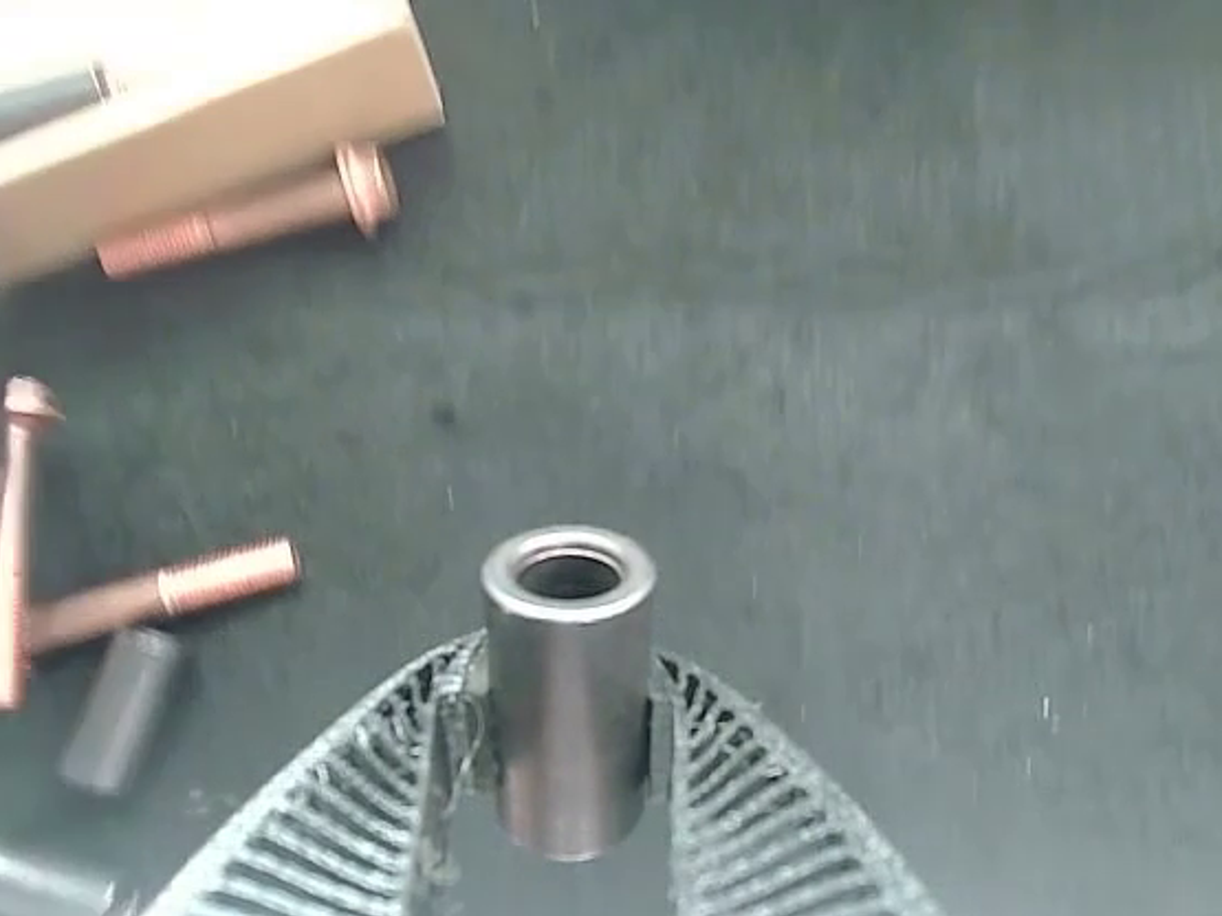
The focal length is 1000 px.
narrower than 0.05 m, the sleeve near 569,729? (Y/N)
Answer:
Y.
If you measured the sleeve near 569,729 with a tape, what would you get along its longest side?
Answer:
~0.041 m.
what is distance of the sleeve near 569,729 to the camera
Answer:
~0.115 m.
